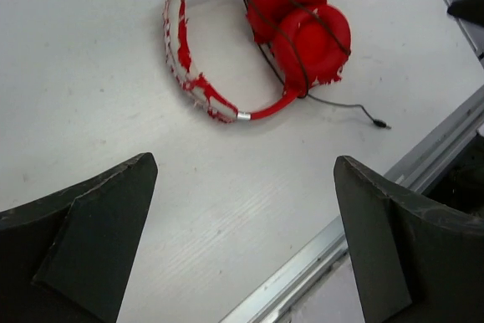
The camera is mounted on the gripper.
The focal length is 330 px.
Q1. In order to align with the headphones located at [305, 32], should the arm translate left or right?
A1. The headphones located at [305, 32]? right.

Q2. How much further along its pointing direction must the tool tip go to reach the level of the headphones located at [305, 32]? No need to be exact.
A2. Approx. 22 cm.

